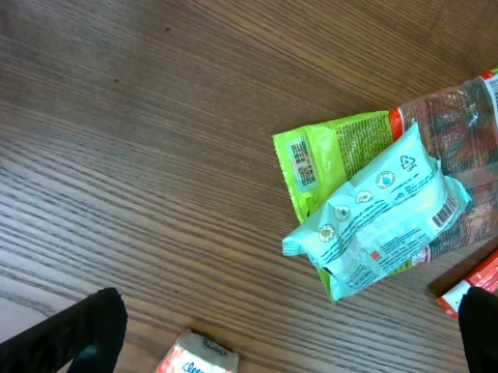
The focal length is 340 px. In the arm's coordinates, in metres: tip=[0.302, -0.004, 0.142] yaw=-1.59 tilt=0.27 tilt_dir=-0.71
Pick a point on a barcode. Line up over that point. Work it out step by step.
Barcode: at (301, 164)
Going straight down, the gripper lands at: (256, 180)
Error right in the image ~ 0.031 m
Error up in the image ~ 0.014 m
Image right, in the arm's axes = (cos(yaw), sin(yaw)) = (cos(-1.59), sin(-1.59)) = (-0.019, -1.000)
Image up, in the arm's axes = (-sin(yaw), cos(yaw)) = (1.000, -0.019)
Move = error right * image right + error up * image up = 0.031 * (-0.019, -1.000) + 0.014 * (1.000, -0.019) = (0.013, -0.031) m
Target = tip + move = (0.302, -0.004) + (0.013, -0.031) = (0.315, -0.035) m
Length of the move = sqrt(0.013**2 + (-0.031)**2) = 0.034 m
Lined up to begin with (within 0.02 m)? 0.034 >= 0.02, so no
